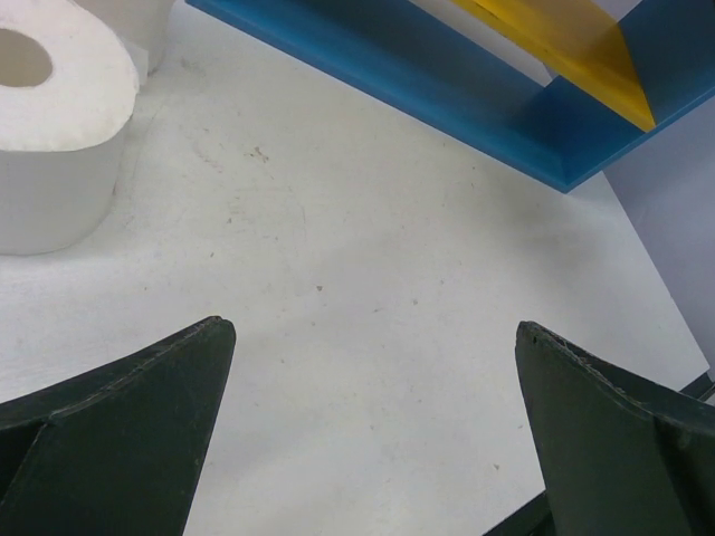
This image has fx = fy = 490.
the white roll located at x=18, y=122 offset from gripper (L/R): 16 cm to the left
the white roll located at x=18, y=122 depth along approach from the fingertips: 11 cm
